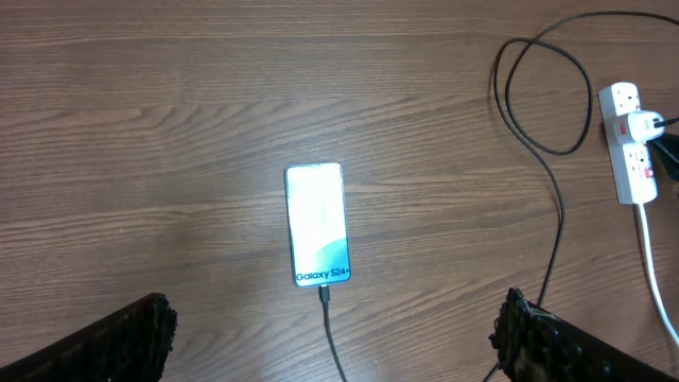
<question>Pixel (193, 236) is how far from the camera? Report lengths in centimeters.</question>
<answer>42.3 centimeters</answer>
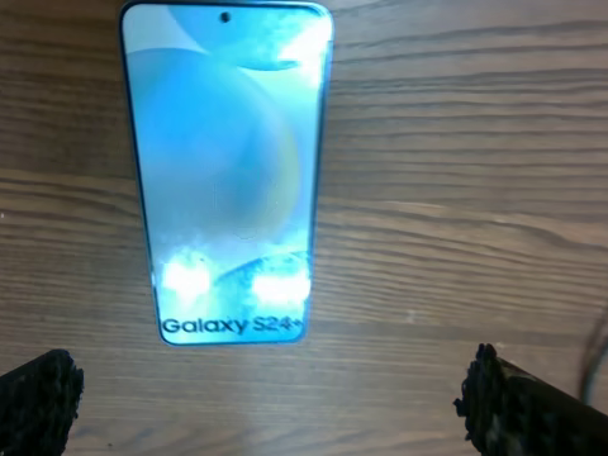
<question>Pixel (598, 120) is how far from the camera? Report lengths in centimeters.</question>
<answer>19.0 centimeters</answer>
